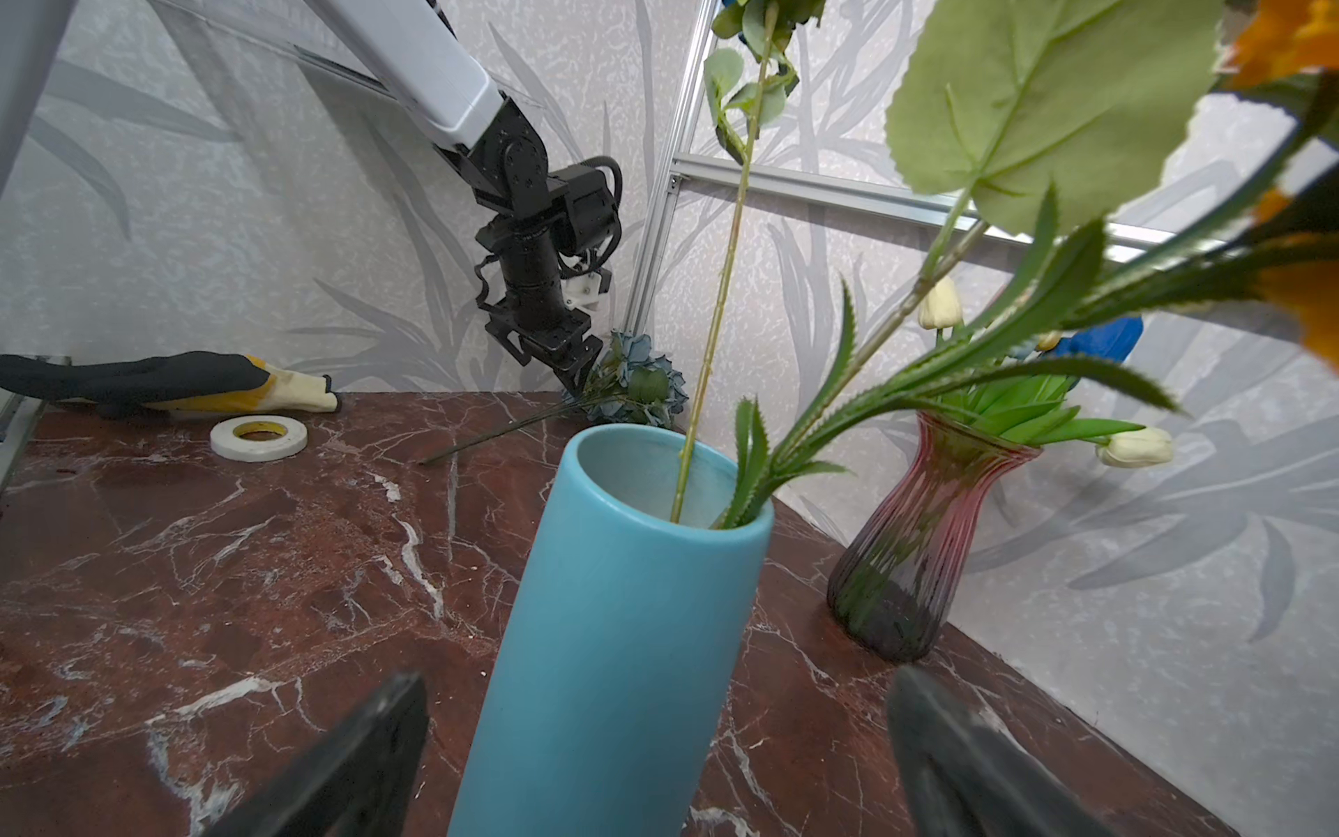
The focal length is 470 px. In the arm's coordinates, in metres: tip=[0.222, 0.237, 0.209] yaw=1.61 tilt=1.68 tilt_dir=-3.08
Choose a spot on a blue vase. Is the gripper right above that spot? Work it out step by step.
Blue vase: pixel (615, 615)
Where the gripper would land: below the image
Gap right in the image ≈ -0.006 m
Gap up in the image ≈ 0.032 m
Image right, in the arm's axes = (cos(yaw), sin(yaw)) = (cos(1.61), sin(1.61)) = (-0.039, 0.999)
Image up, in the arm's axes = (-sin(yaw), cos(yaw)) = (-0.999, -0.039)
Move = gap right × image right + gap up × image up = -0.006 × (-0.039, 0.999) + 0.032 × (-0.999, -0.039) = (-0.032, -0.007) m
Goal = tip + move = (0.222, 0.237) + (-0.032, -0.007) = (0.190, 0.230) m
Length of the move = √((-0.032)² + (-0.007)²) = 0.033 m
Lined up (within 0.02 m)? 0.033 ≥ 0.02, so no
